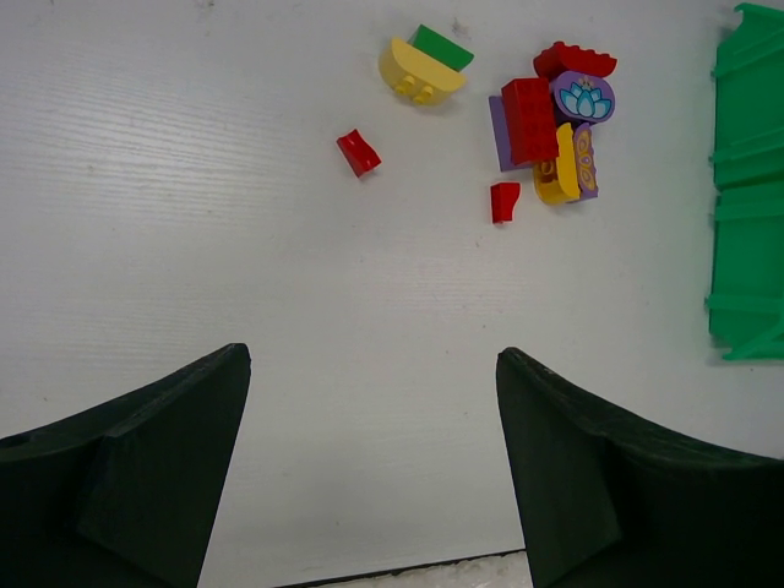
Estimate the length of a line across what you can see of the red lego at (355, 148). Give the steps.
Real size ≈ 3.1 cm
Opposite edges: (346, 134), (369, 169)
Size in the image = sqrt((369 - 346)^2 + (169 - 134)^2) = 42 px
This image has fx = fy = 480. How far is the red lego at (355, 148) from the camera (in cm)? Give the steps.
Distance from the camera = focal length * real size / size in the image = 480 * 3.1 / 42 = 35.4 cm
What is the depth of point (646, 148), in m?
0.456
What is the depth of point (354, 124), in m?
0.360
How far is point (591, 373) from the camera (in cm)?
43.5
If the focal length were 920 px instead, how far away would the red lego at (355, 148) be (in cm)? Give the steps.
Distance from the camera = focal length * real size / size in the image = 920 * 3.1 / 42 = 67.9 cm
